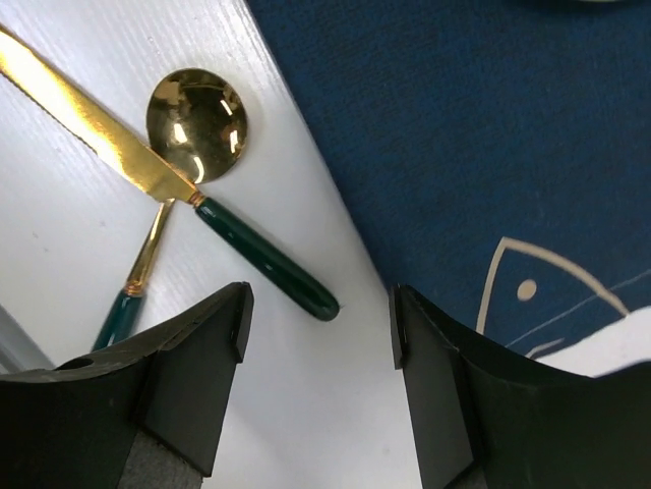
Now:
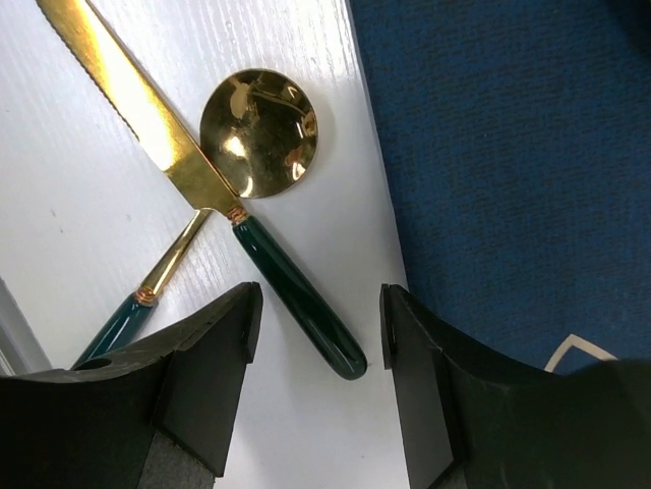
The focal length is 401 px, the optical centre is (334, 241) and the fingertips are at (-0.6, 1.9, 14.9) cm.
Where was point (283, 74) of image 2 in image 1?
[206, 70]
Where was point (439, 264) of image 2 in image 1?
[375, 200]
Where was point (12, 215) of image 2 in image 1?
out of view
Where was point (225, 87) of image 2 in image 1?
[159, 90]
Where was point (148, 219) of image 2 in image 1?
[120, 221]
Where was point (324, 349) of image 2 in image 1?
[305, 305]
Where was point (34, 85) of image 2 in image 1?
out of view
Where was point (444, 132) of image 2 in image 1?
[350, 90]
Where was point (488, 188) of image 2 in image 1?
[399, 128]
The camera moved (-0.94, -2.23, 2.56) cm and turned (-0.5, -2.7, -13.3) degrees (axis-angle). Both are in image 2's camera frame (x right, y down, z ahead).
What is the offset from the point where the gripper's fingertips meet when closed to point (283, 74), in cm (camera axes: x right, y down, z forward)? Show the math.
Match in image 1: (206, 70)
Lens distortion: small
Corrected for the turn = (206, 70) rotated by (0.5, 2.7, 13.3) degrees = (268, 45)
Parallax in y = 45 - 74 = -29 px
Pixels from centre = 45 - 241 = -196 px
Depth = (focal length · move down - pixels from centre · move ahead) / parallax = (401 · (-2.23) - (-196) · 2.56) / (-29) = (-894.23 - (-501.76)) / (-29) = -392.47 / (-29) = 13.5 cm
Right of the camera = (x - centre x) · depth / focal length = (283 - 334) · 13.5 / 401 = -1.7 cm
Down from the camera = (y - centre y) · depth / focal length = (74 - 241) · 13.5 / 401 = -5.6 cm
From the fingertips = (right, down, depth) - fingertips = (-1.7, -5.6, 13.5) - (-0.6, 1.9, 14.9) = (-1.1, -7.5, -1.4) cm
If I closed now, would that point be between the fingertips? no
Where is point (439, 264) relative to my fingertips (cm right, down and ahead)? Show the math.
Match in image 1: (375, 200)
Lens distortion: small
Corrected for the turn = (375, 200) rotated by (0.5, 2.7, 13.3) degrees = (403, 209)
Parallax in y = 209 - 264 = -55 px
Pixels from centre = 209 - 241 = -32 px
Depth = (focal length · move down - pixels from centre · move ahead) / parallax = (401 · (-2.23) - (-32) · 2.56) / (-55) = (-894.23 - (-81.92)) / (-55) = -812.31 / (-55) = 14.8 cm
Right of the camera = (x - centre x) · depth / focal length = (439 - 334) · 14.8 / 401 = 3.9 cm
Down from the camera = (y - centre y) · depth / focal length = (264 - 241) · 14.8 / 401 = 0.8 cm
From the fingertips = (right, down, depth) - fingertips = (3.9, 0.8, 14.8) - (-0.6, 1.9, 14.9) = (4.5, -1.1, -0.1) cm
If I closed now, would that point be between the fingertips? maybe
